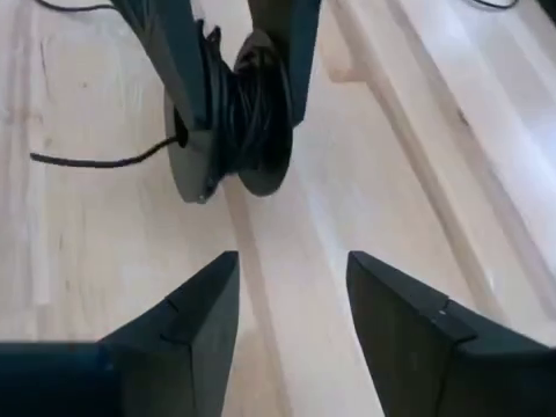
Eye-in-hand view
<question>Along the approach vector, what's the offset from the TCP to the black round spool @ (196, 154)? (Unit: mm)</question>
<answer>about 34 mm</answer>
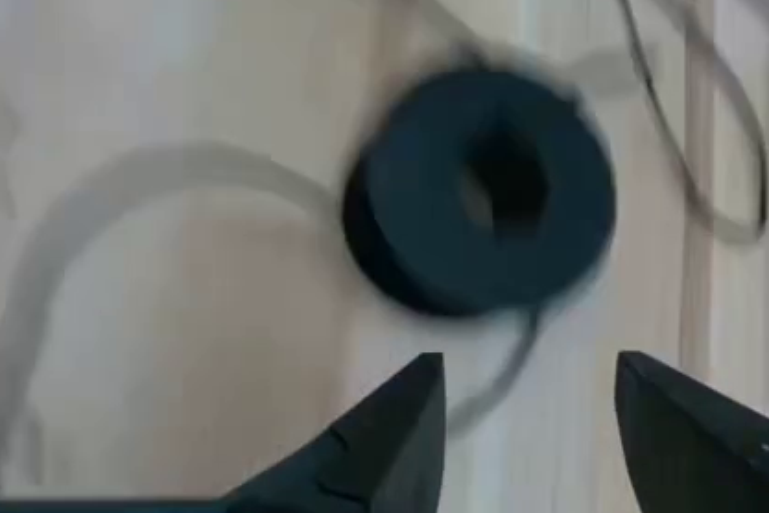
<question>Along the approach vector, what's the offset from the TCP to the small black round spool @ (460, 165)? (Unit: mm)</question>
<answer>about 54 mm</answer>
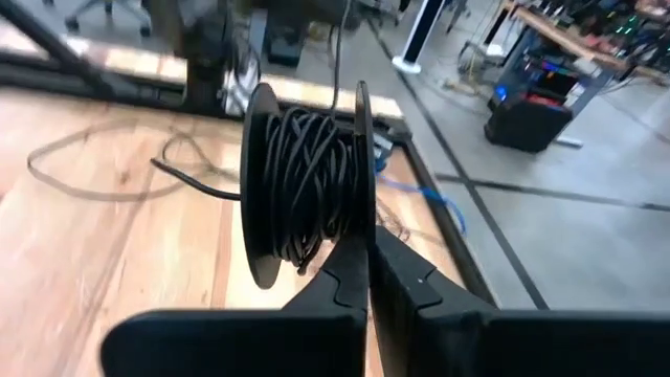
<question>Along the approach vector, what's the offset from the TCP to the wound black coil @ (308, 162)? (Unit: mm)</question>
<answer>about 8 mm</answer>
